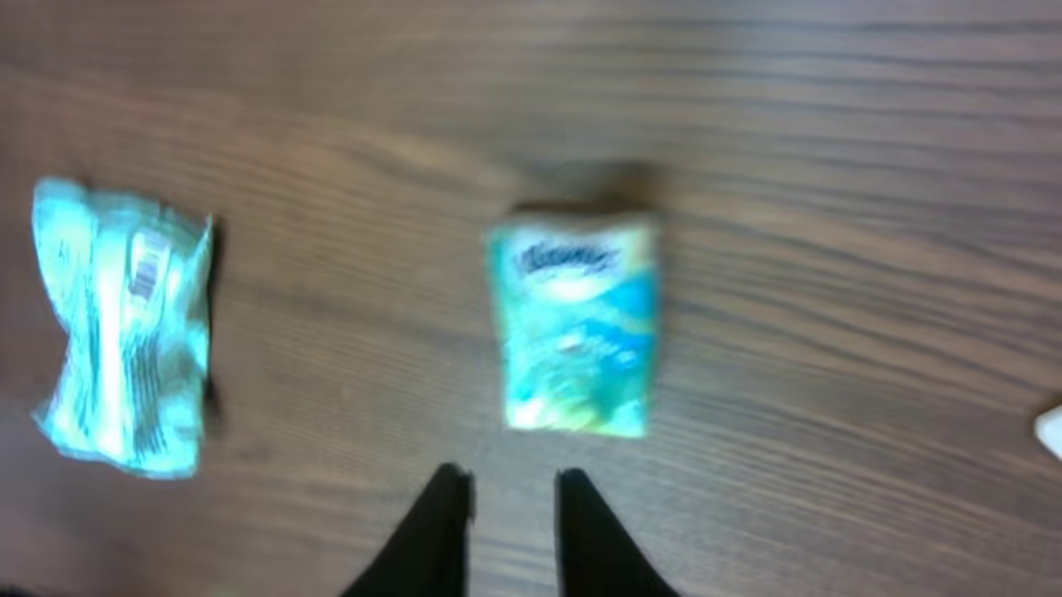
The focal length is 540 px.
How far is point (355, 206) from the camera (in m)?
0.210
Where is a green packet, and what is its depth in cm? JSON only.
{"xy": [123, 251], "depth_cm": 21.5}
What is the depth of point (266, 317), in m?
0.241
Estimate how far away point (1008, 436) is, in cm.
18.1
